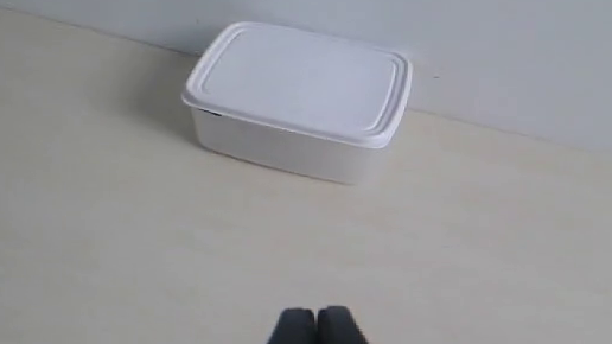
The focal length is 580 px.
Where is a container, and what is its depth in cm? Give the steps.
Position in the image: (306, 103)
Opposite edges: (191, 74), (397, 124)
Apparent size = sqrt((397 - 191)**2 + (124 - 74)**2) = 212 px
Physical size ~ 18.7 cm
Distance from the camera = focal length * physical size / apparent size = 580 * 18.7 / 212 = 51.2 cm
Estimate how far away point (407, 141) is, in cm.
56.1
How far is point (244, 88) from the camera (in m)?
0.51
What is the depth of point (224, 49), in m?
0.55
